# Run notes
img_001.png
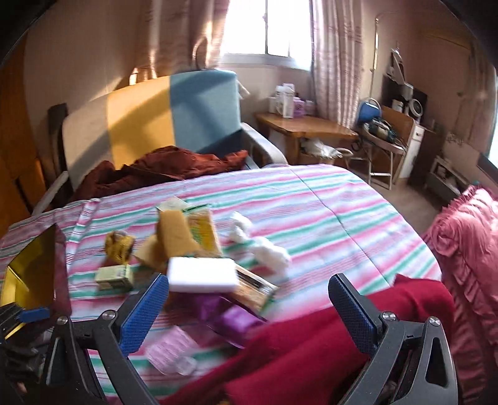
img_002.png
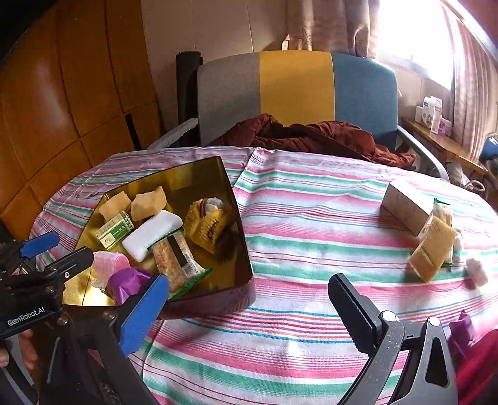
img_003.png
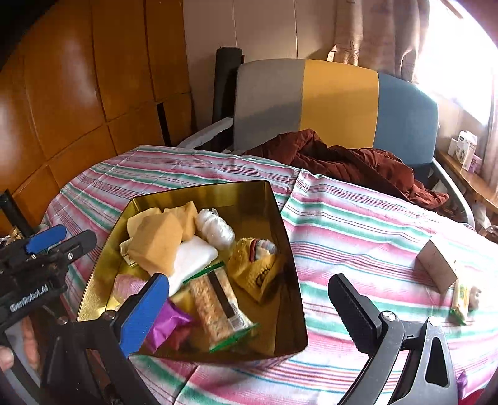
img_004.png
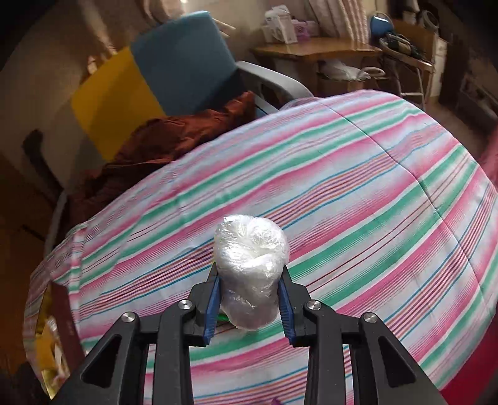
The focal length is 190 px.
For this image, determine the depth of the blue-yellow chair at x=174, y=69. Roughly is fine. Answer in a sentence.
The blue-yellow chair at x=174, y=69 sits about 57 cm away.

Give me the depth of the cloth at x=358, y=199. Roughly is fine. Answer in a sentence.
The camera is 21 cm from the cloth at x=358, y=199.

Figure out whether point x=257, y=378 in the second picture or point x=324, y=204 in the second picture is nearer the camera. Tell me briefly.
Point x=257, y=378 in the second picture, it seems.

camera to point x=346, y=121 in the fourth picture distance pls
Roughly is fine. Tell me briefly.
Depth: 28 cm.

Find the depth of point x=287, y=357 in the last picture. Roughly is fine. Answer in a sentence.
It's roughly 15 cm from the lens.

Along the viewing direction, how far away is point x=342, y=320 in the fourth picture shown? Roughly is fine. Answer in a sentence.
Its depth is about 6 cm.

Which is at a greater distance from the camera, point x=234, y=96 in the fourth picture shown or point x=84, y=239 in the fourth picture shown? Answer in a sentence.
Point x=234, y=96 in the fourth picture shown is more distant.

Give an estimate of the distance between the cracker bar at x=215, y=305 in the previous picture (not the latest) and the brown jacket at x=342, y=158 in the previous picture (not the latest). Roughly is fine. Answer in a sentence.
They're about 53 cm apart.

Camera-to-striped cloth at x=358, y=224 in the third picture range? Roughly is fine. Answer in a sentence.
It's about 32 cm away.

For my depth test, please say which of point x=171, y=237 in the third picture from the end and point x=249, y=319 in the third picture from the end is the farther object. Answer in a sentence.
Point x=171, y=237 in the third picture from the end is further away.

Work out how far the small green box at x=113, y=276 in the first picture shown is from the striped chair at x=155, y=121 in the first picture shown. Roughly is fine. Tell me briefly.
Around 89 cm, point to point.

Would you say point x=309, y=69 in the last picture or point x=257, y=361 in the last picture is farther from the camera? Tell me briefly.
Point x=309, y=69 in the last picture.

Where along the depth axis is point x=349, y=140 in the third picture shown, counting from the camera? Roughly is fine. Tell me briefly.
Looks like 77 cm.

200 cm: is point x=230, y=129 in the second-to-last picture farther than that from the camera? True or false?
false

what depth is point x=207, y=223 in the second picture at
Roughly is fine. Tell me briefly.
Roughly 24 cm.

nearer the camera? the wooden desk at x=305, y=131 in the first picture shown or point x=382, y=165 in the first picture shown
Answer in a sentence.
That would be the wooden desk at x=305, y=131 in the first picture shown.

